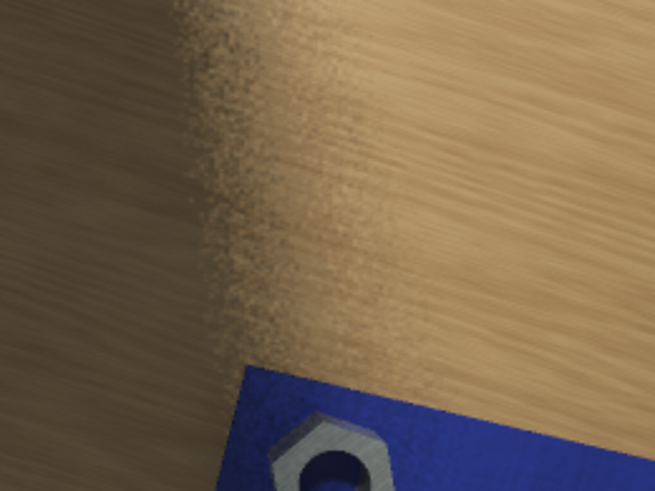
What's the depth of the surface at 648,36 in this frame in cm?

26.3 centimeters

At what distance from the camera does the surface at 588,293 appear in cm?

26.2 centimeters

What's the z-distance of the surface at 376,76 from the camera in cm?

25.4 centimeters

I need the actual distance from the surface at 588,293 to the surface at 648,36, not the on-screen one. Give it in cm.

5.9 centimeters

